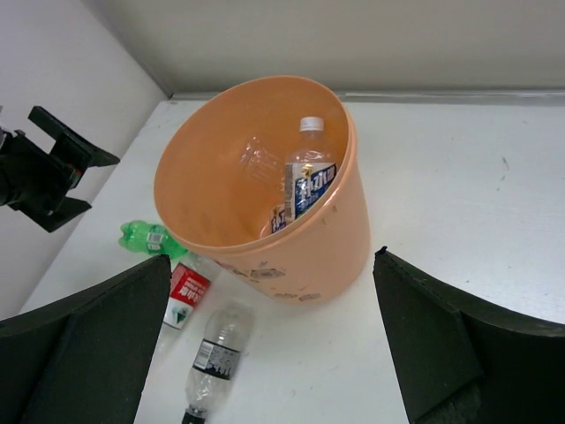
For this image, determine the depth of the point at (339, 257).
around 408 millimeters
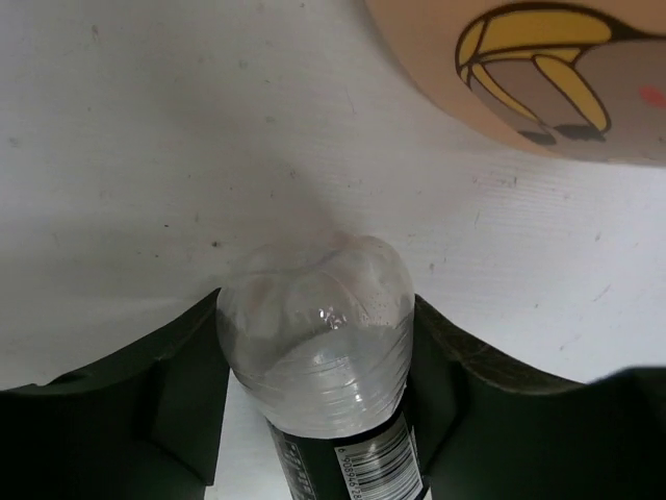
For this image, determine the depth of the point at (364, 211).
around 162 millimeters
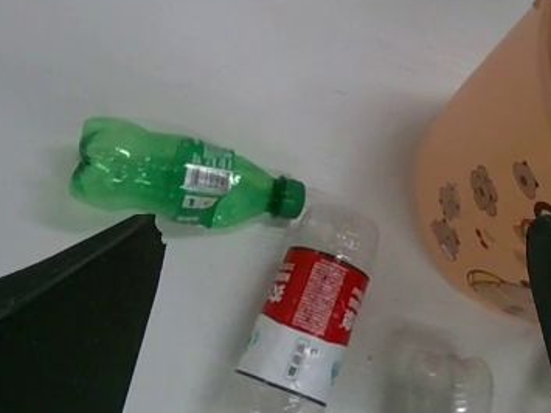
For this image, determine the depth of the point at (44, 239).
around 449 millimeters
